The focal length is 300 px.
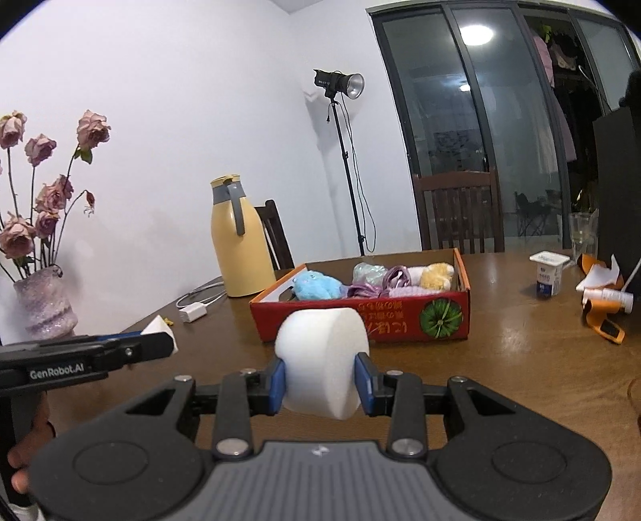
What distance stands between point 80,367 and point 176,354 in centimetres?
42.4

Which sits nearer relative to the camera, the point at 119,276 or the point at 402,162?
the point at 119,276

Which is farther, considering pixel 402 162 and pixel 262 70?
pixel 402 162

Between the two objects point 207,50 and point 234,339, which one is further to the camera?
point 207,50

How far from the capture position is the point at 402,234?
204.6 centimetres

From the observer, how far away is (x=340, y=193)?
6.848ft

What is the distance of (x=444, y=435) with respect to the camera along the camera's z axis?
0.220 meters

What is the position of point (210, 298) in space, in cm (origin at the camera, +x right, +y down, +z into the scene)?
(-31.5, 2.5, 79.9)

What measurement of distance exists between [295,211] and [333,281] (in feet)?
3.956

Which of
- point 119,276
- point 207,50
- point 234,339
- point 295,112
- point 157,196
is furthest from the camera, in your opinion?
point 295,112

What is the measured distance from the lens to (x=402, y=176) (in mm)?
1897

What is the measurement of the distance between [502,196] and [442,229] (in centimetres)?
84.4

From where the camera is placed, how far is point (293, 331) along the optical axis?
0.416 feet

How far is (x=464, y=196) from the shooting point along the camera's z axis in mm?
1295

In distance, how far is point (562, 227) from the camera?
1.620 metres

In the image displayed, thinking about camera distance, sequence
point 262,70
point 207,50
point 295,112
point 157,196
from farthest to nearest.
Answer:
point 295,112 > point 262,70 > point 207,50 > point 157,196

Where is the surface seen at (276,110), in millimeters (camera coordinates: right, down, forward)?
(-264, -1048, 1492)

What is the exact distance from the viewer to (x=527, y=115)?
1454mm

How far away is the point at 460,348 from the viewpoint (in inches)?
13.64

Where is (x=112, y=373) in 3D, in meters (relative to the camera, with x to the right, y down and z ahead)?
(-0.412, 0.165, 0.462)

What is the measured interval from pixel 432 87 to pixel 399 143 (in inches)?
21.19

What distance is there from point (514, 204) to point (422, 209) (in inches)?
41.59

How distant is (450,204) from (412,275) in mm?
1043
